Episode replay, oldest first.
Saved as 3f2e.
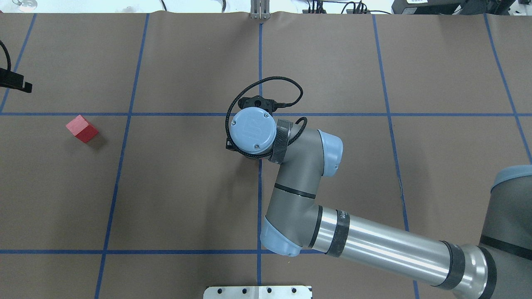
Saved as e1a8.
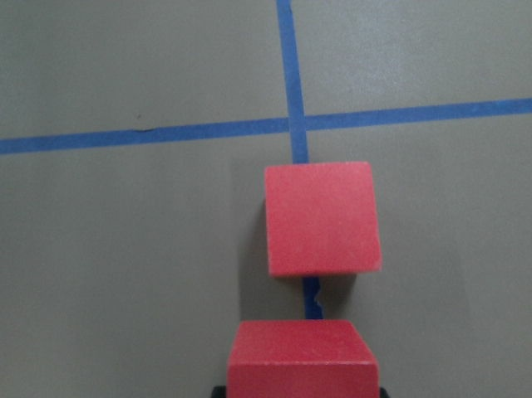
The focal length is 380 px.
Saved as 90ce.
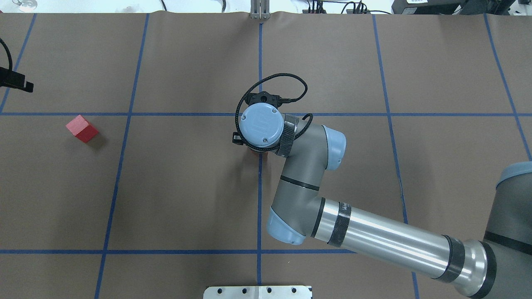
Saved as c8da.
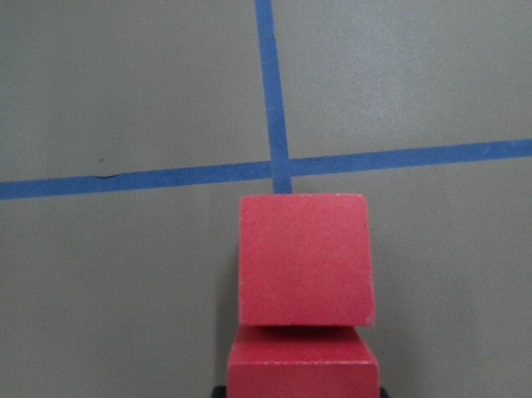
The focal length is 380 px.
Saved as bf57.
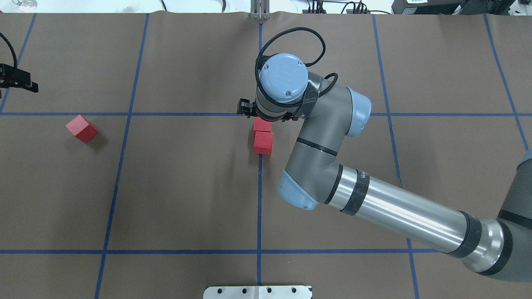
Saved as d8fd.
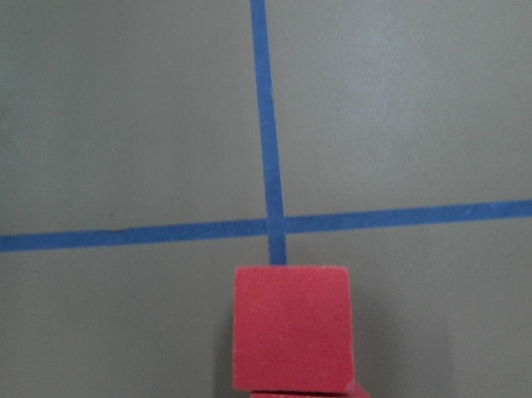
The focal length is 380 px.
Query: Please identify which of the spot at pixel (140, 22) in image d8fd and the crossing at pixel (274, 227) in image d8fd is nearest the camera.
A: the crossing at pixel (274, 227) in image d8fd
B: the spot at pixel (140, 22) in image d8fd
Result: A
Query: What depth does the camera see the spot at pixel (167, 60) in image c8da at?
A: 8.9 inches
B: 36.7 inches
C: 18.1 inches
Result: A
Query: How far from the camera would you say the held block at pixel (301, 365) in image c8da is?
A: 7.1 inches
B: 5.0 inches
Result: B
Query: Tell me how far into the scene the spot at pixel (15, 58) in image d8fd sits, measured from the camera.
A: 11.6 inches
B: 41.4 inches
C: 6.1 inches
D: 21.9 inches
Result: A
